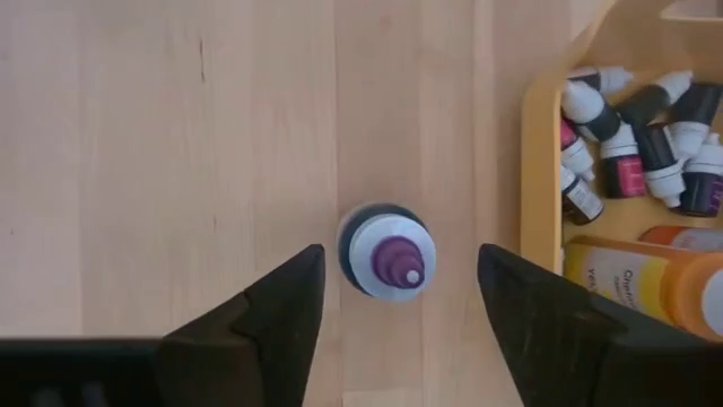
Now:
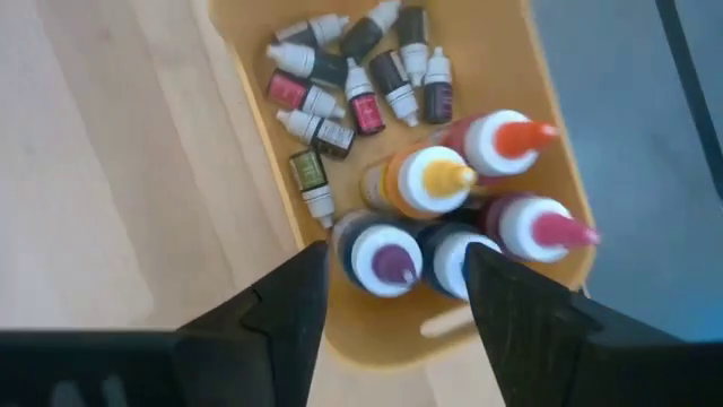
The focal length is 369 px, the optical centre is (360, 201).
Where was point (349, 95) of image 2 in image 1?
[608, 154]
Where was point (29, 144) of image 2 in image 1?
[280, 103]
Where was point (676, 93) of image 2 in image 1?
out of view
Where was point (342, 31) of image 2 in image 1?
[627, 86]
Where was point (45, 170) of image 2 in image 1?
[285, 133]
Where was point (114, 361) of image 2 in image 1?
on the gripper
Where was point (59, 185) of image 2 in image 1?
[292, 153]
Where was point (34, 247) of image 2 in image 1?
[249, 205]
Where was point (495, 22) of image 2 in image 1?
out of view
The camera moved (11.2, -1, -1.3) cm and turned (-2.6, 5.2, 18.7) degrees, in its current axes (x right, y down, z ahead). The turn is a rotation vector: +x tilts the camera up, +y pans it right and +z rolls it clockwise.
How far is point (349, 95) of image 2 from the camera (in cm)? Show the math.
In image 1: (608, 154)
Lens distortion: small
Corrected for the turn = (608, 154) rotated by (2.6, -5.2, -18.7) degrees = (536, 71)
Parallax in x = 536 - 349 = 187 px
Pixels from centre = 536 - 360 = 176 px
Depth = (focal length × move right - pixels from centre × move ahead) / parallax = (369 × 11.2 - 176 × (-1.3)) / 187 = (4132.8 - (-228.8)) / 187 = 4361.6 / 187 = 23.3 cm
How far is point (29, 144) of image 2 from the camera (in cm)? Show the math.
In image 1: (280, 103)
Lens distortion: small
Corrected for the turn = (280, 103) rotated by (2.6, -5.2, -18.7) degrees = (212, 120)
Parallax in x = 212 - 29 = 183 px
Pixels from centre = 212 - 360 = -148 px
Depth = (focal length × move right - pixels from centre × move ahead) / parallax = (369 × 11.2 - (-148) × (-1.3)) / 183 = (4132.8 - 192.4) / 183 = 3940.4 / 183 = 21.5 cm
